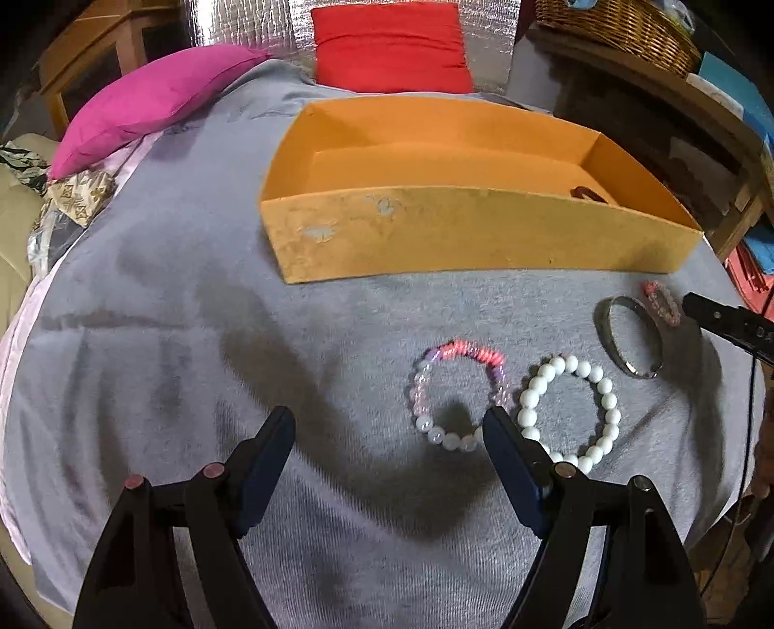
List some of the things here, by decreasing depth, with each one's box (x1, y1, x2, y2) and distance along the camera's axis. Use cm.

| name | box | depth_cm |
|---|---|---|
| orange cardboard box | [260, 96, 702, 283] | 23.2 |
| brown bracelet | [570, 186, 608, 204] | 23.0 |
| silver metal bangle | [603, 296, 664, 379] | 16.4 |
| pink and clear bead bracelet | [409, 339, 514, 452] | 14.3 |
| white bead bracelet | [517, 355, 621, 474] | 12.9 |

